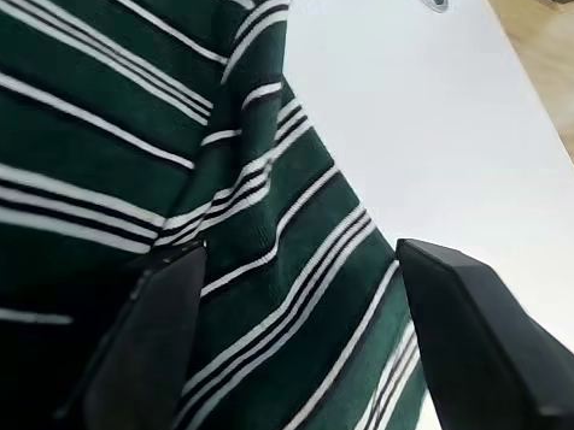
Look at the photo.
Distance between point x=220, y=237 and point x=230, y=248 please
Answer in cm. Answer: About 0.4 cm
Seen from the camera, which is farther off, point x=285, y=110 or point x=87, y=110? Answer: Point x=285, y=110
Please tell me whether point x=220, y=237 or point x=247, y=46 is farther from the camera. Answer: Point x=247, y=46
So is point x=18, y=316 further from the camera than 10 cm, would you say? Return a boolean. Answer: False
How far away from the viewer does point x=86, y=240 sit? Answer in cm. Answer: About 8.7 cm
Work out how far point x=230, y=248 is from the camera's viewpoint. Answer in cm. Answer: About 10.2 cm
